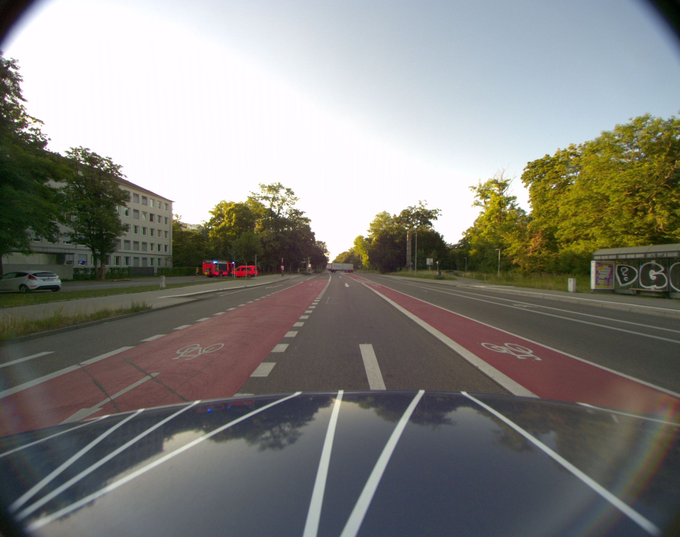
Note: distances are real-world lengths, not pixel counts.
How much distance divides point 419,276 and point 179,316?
39.3 m

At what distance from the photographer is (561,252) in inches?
963

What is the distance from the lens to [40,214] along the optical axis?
14.1 m

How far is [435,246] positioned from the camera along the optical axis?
203 feet

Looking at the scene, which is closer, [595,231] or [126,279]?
[595,231]

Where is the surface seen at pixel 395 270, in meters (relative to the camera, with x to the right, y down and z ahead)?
(15.29, -0.03, 67.38)

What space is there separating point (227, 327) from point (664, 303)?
2024 cm

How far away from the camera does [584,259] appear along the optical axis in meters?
23.0

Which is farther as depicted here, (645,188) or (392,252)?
(392,252)

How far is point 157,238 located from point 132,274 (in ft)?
59.5

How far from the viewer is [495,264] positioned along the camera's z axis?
45832 mm

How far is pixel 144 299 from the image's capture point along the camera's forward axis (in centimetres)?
1267

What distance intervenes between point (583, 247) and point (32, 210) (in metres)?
43.5

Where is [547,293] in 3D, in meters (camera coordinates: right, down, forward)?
(14.50, 1.52, 16.75)

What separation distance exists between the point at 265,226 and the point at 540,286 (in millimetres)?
49593

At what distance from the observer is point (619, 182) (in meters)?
20.5

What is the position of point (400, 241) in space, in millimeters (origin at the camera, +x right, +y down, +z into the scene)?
(17146, -8419, 68811)

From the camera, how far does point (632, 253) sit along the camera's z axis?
543 inches

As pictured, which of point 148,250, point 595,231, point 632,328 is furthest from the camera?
point 148,250

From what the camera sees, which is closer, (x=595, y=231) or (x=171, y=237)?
(x=595, y=231)

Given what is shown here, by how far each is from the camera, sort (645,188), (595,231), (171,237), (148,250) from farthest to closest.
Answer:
(171,237), (148,250), (595,231), (645,188)

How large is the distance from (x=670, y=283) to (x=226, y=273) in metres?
53.1

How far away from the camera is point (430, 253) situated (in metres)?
60.0
